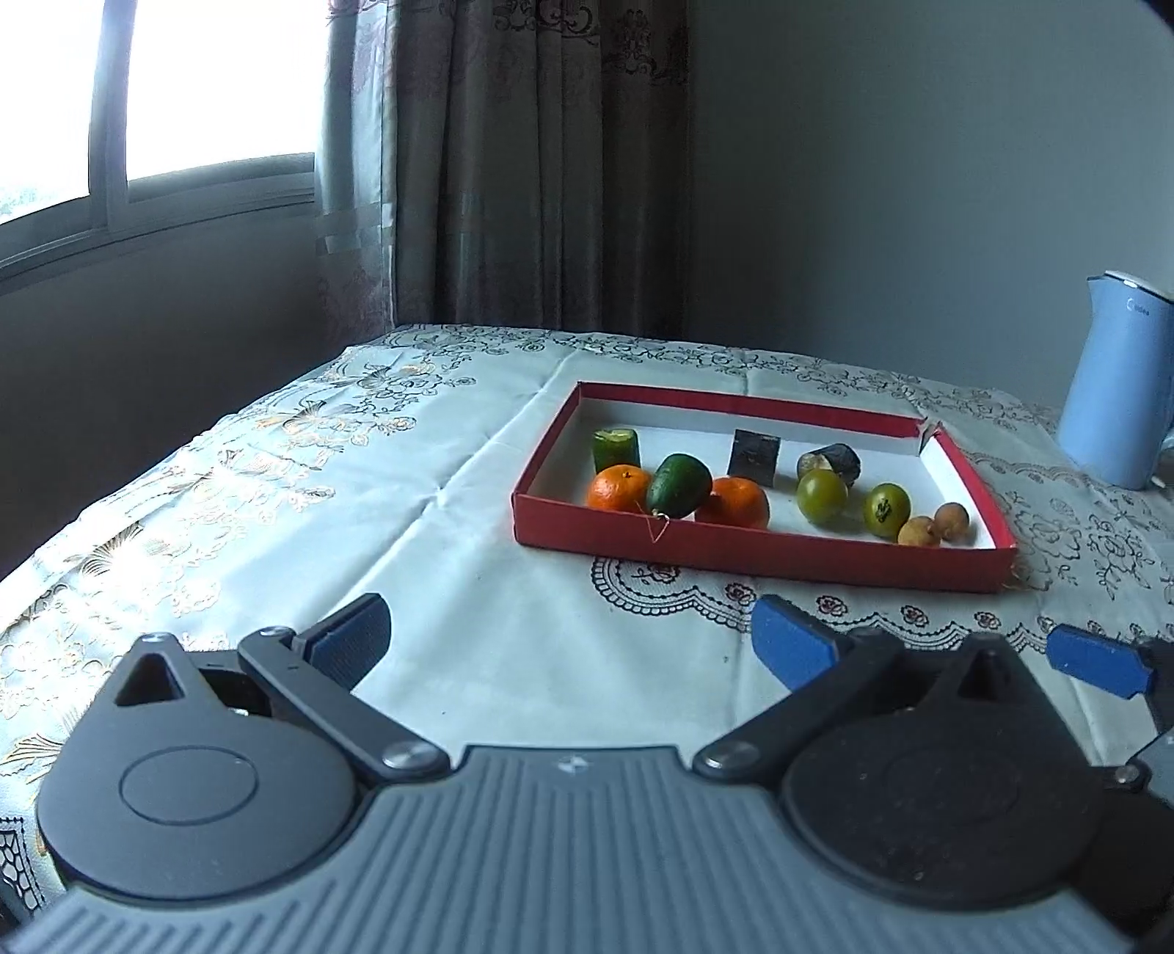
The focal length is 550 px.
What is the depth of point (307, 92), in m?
0.682
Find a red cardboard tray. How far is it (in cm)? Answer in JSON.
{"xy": [907, 452], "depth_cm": 41.3}
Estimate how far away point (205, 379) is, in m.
0.733
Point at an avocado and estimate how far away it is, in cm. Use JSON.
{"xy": [682, 481], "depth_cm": 28.8}
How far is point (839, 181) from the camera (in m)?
1.015
